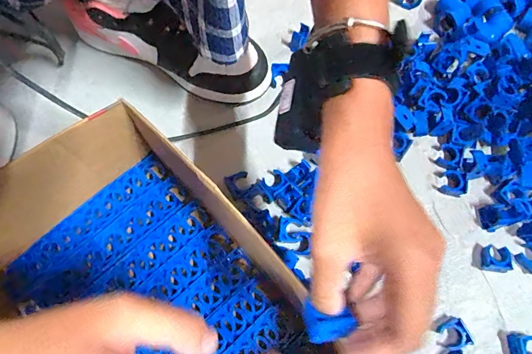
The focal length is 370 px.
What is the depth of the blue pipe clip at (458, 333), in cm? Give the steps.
Edge pixels: (446, 319), (461, 348)
Actual span ≈ 3.3 cm
Span in pixels = √((461 - 446)² + (348 - 319)²) = 33 px
Depth = focal length × actual span / span in pixels = 370 × 3.3 / 33 = 37.0 cm
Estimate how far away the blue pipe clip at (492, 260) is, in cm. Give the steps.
Edge pixels: (479, 259), (512, 259)
Actual span ≈ 3.5 cm
Span in pixels = 512 - 479 = 33 px
Depth = focal length × actual span / span in pixels = 370 × 3.5 / 33 = 39.2 cm
